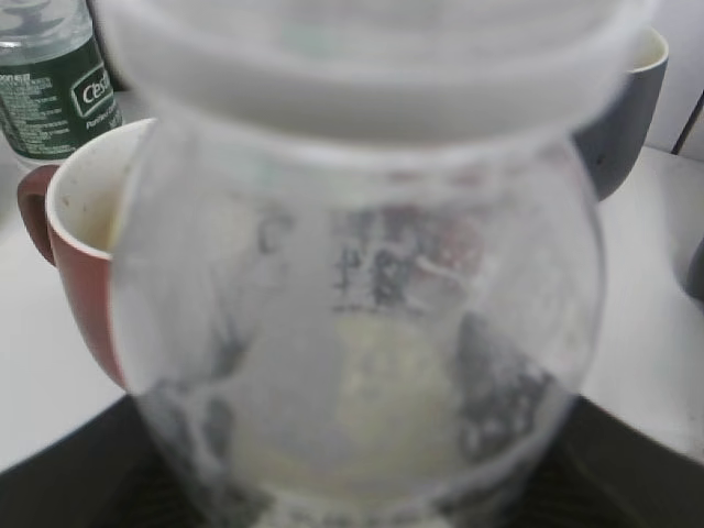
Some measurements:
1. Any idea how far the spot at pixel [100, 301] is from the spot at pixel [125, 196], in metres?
0.061 metres
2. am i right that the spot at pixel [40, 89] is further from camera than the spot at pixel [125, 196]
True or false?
true
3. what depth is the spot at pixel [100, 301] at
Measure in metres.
0.159 metres
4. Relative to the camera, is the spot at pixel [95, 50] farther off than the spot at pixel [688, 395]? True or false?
true
